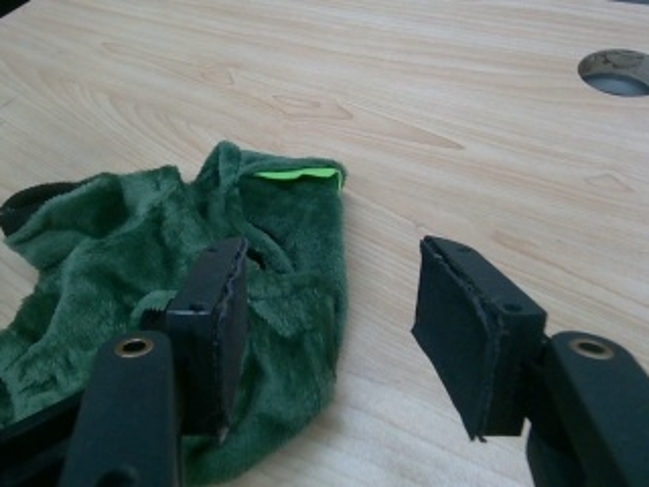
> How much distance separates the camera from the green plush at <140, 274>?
roughly 19.9cm
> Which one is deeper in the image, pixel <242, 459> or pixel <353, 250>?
pixel <353, 250>
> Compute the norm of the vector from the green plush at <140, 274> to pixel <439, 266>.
roughly 15.2cm
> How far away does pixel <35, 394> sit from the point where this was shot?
roughly 16.0cm
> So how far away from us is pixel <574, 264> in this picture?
roughly 20.6cm
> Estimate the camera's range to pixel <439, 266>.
roughly 9.2cm
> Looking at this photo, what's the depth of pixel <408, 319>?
roughly 19.7cm
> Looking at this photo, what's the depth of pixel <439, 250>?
roughly 9.6cm
